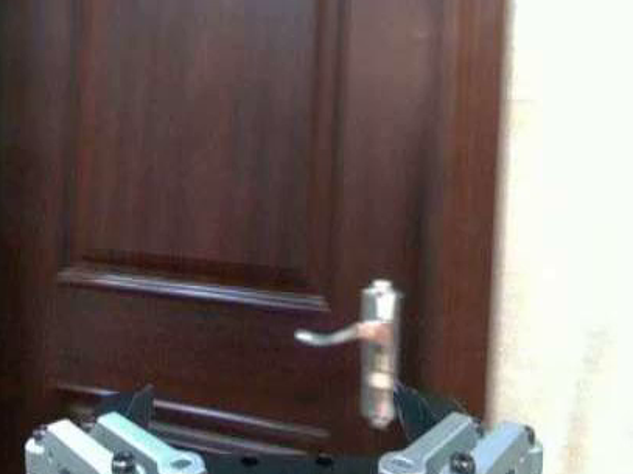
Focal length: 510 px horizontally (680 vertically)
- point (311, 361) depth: 716 millimeters.
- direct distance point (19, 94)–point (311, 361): 579 millimeters.
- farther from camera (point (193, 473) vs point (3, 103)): Point (3, 103).
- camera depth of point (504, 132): 569 millimeters.
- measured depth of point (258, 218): 728 millimeters.
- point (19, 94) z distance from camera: 784 millimeters.
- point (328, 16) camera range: 707 millimeters.
